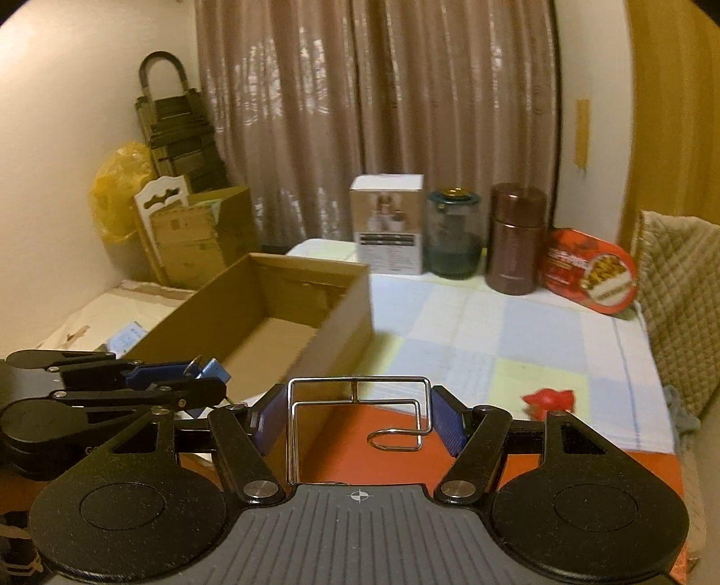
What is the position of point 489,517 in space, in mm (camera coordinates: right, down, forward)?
(24, 37, 49)

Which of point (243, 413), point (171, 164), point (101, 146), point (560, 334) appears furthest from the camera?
point (171, 164)

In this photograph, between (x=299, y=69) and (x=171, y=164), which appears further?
(x=171, y=164)

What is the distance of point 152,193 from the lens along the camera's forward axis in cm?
128.3

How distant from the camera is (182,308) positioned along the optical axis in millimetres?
420

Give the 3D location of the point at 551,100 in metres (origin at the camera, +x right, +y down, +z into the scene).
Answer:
(0.788, -0.864, 1.019)

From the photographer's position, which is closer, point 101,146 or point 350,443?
point 350,443

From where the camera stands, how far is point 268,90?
1440mm

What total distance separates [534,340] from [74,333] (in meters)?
1.691

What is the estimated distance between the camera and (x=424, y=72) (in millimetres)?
1210

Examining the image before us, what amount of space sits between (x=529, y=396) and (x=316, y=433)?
10.40 inches

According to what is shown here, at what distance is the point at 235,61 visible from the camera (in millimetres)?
1410

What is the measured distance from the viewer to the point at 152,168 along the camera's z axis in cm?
131.2

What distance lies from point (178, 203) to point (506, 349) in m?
1.540

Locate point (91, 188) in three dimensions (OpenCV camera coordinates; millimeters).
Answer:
(-1309, -598, 1182)

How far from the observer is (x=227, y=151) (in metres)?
1.774

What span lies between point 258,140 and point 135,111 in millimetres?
755

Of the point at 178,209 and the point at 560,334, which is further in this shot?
the point at 178,209

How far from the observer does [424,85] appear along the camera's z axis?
1247 mm

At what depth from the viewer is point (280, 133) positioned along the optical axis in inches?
61.84

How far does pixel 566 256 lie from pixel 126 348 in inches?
44.01

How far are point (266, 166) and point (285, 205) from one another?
25.8cm

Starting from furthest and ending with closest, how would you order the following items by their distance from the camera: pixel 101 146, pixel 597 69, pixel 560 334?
pixel 101 146 > pixel 597 69 > pixel 560 334
